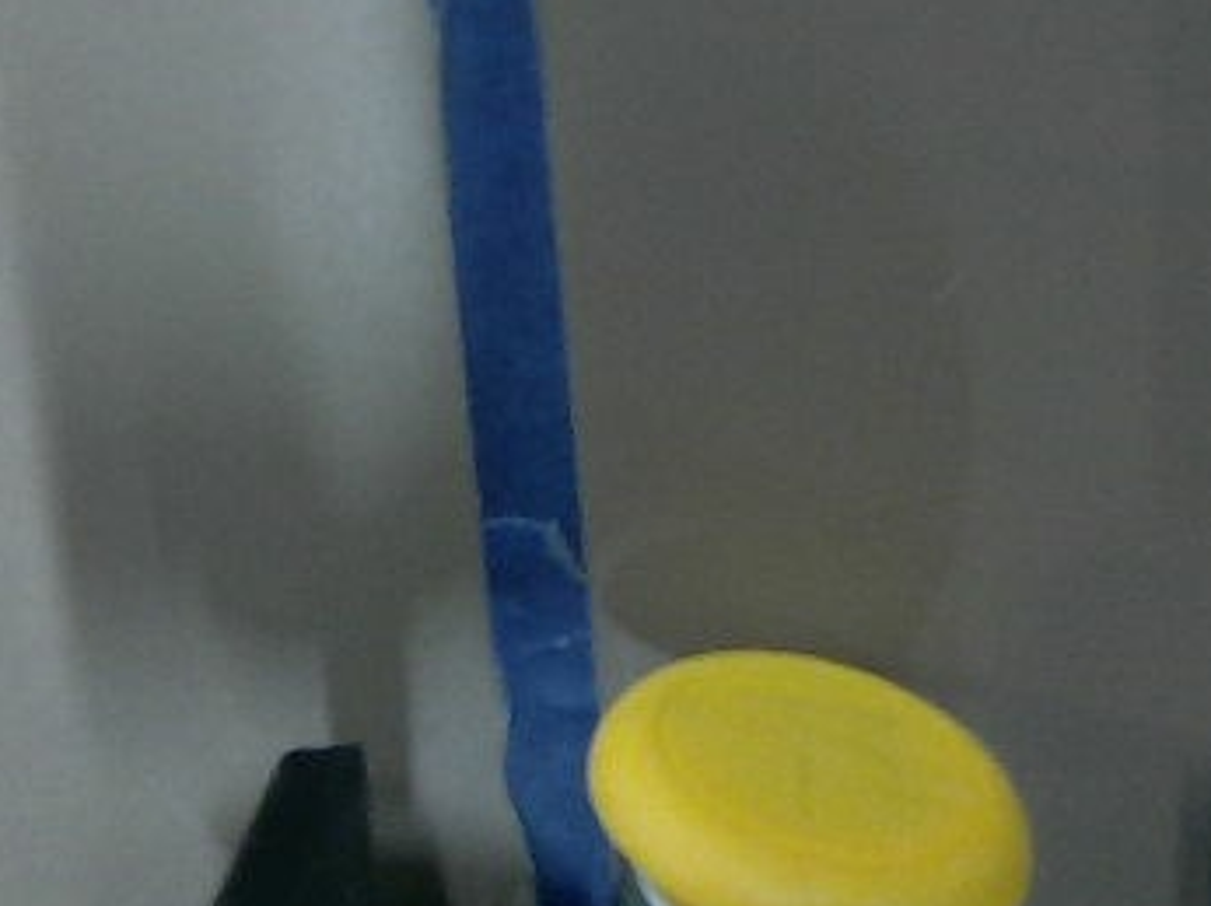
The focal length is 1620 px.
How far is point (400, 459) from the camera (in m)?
0.16
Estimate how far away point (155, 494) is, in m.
0.16
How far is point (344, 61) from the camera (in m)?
0.15
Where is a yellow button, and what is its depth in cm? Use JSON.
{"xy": [824, 820], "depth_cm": 14.2}
